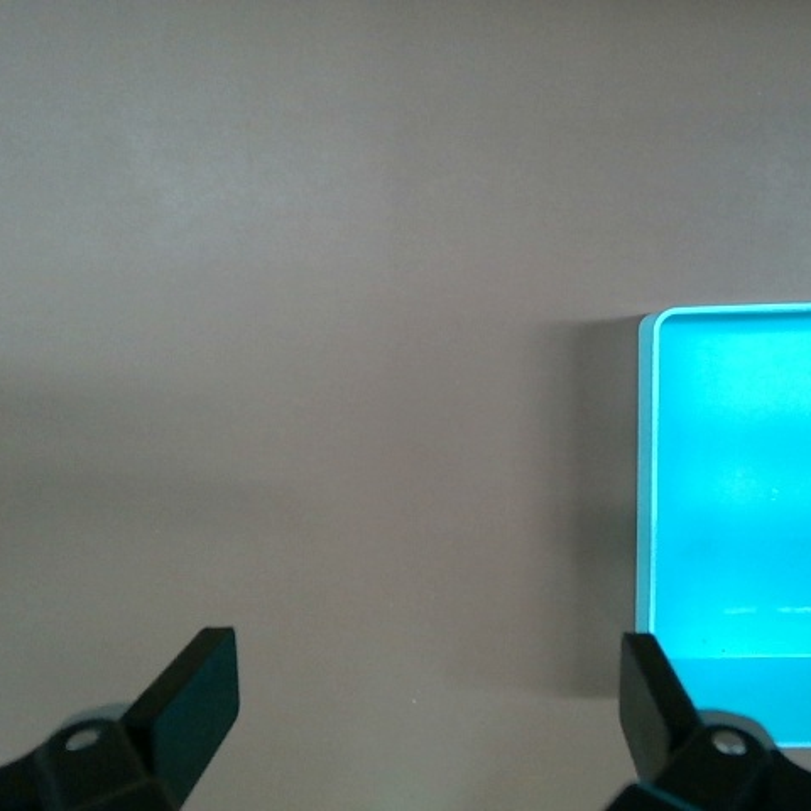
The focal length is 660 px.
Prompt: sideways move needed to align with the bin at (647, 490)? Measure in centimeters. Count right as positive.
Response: 13.4

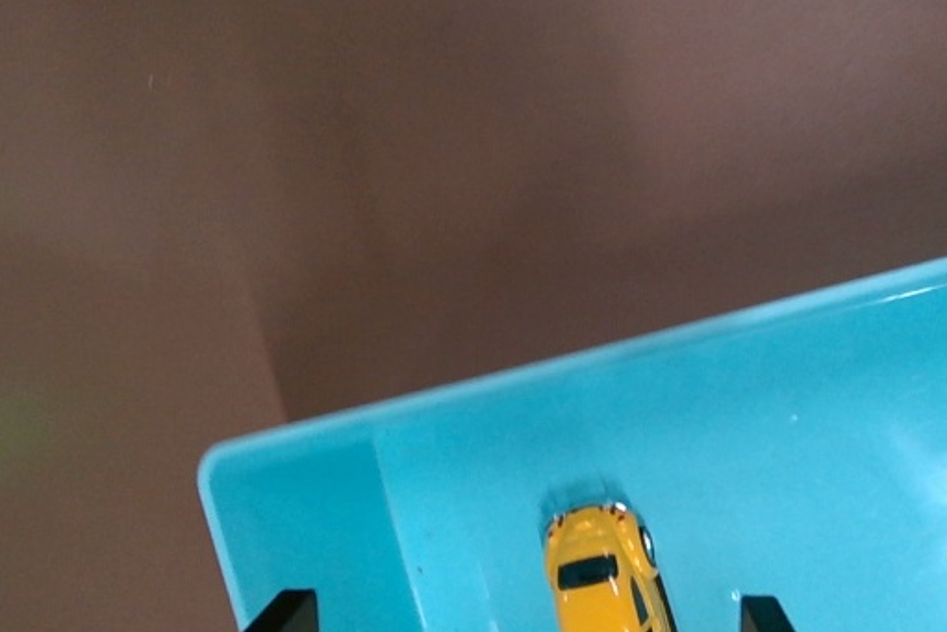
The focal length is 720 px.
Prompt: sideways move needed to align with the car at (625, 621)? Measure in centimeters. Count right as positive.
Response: 2.9

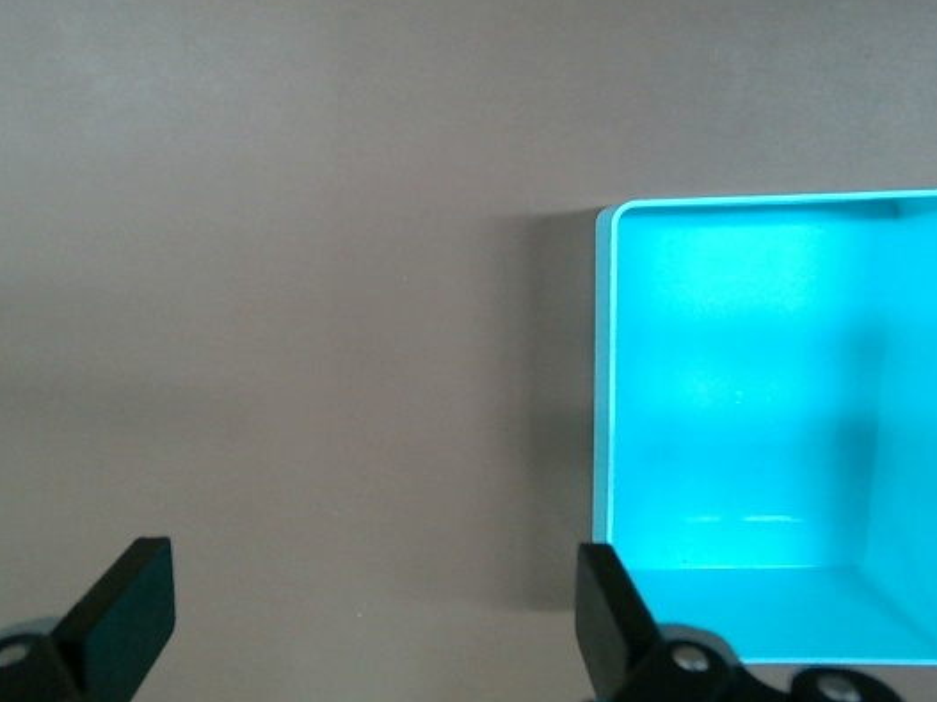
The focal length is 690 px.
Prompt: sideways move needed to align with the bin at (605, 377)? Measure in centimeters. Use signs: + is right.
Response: 13.1

